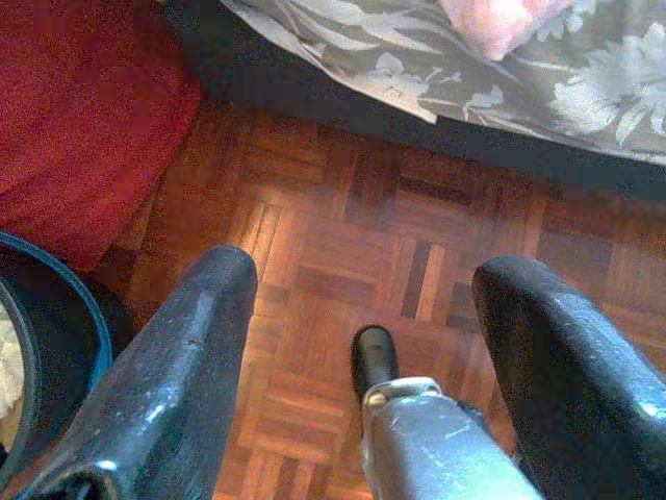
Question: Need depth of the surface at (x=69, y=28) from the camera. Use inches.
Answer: 16.2 in

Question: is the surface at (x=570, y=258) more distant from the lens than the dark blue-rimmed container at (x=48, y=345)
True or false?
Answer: true

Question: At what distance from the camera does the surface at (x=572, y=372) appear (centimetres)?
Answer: 6.4 cm

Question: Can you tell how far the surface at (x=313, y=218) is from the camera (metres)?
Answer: 0.680 m

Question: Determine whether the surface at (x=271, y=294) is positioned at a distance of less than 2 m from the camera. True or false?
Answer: true

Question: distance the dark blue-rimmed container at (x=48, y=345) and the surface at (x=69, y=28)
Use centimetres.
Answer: 31.8 cm

